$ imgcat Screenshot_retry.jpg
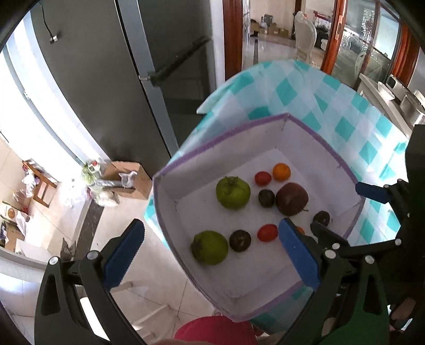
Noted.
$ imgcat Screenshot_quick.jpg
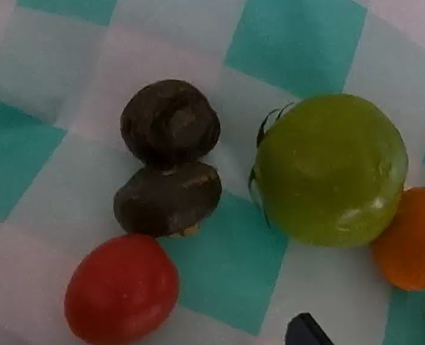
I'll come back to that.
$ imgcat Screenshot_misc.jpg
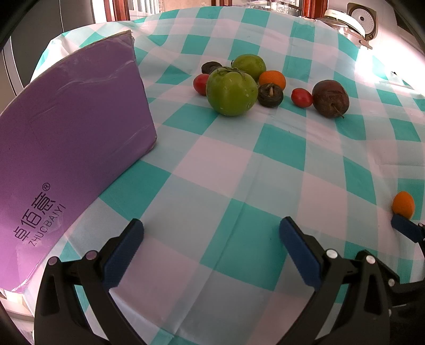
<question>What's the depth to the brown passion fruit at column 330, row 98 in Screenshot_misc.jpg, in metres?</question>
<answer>0.186</answer>
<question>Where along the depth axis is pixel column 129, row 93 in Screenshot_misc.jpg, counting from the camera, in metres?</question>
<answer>0.114</answer>
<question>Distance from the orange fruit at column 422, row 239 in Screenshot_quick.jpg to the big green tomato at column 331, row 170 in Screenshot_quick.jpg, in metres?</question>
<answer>0.050</answer>
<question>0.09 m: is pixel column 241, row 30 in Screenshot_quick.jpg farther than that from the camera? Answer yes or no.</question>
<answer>Yes.</answer>
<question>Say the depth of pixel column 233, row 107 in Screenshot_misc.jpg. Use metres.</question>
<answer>0.177</answer>
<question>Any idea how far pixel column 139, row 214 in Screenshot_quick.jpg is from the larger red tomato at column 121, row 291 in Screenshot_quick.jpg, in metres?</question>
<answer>0.027</answer>
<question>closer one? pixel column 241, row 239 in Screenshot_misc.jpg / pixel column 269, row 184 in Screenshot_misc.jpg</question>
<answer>pixel column 241, row 239 in Screenshot_misc.jpg</answer>
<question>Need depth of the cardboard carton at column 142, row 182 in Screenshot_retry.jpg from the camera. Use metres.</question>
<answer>1.042</answer>
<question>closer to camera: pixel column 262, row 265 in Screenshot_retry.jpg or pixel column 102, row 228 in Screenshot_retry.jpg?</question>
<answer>pixel column 262, row 265 in Screenshot_retry.jpg</answer>
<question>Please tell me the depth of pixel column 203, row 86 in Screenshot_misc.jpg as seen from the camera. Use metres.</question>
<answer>0.223</answer>
